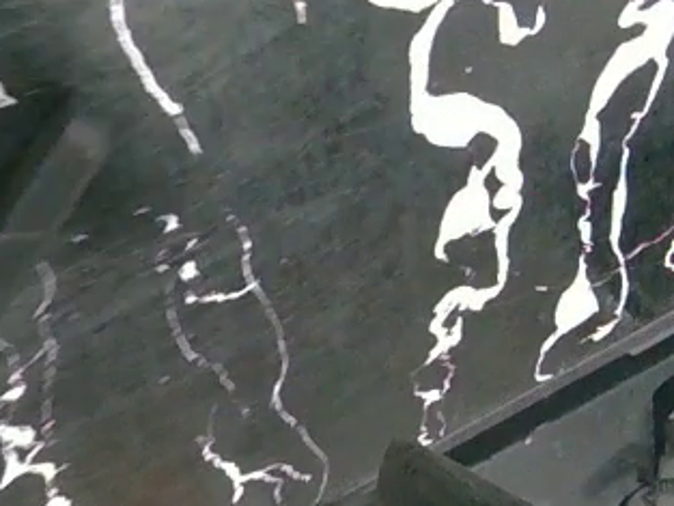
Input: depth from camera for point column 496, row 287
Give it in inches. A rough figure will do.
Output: Roughly 11 in.
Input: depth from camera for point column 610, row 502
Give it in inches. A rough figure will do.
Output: Roughly 15 in.
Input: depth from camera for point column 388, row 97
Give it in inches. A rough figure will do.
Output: Roughly 9 in.
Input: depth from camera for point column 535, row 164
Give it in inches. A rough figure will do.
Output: Roughly 10 in.
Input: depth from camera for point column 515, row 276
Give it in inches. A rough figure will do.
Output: Roughly 11 in.
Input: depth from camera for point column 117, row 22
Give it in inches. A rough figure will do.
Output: Roughly 7 in.
